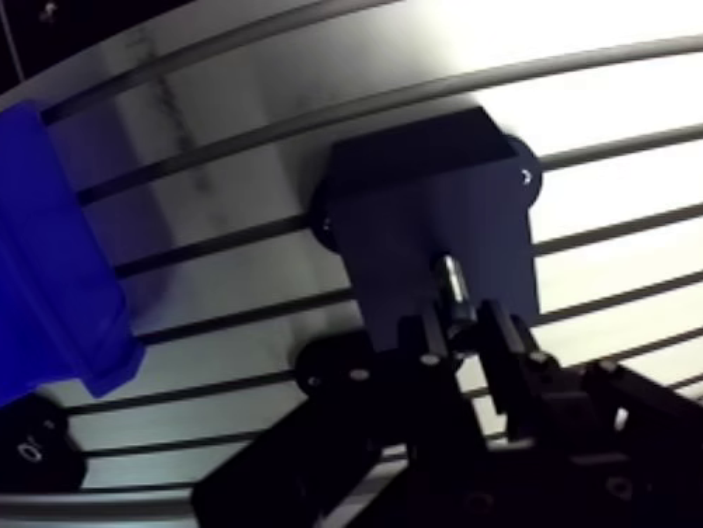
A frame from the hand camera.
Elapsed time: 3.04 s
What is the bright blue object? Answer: A blue plastic bin
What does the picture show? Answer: A robot gripper is held over a dark block on a grooved metal surface, with a blue container at the left.
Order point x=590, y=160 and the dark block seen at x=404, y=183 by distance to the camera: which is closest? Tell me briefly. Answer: The dark block seen at x=404, y=183 is closer.
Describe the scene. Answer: A dark gripper reaches in from the bottom right over a silvery metal surface with long parallel grooves. Near its fingers is a dark, boxy block with rounded tabs at its corners, and a blue plastic container sits at the left edge. Bright light washes out the right side, while the top left corner is dark.
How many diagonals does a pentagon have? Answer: A pentagon has five diagonals.
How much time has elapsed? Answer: 3.04 s
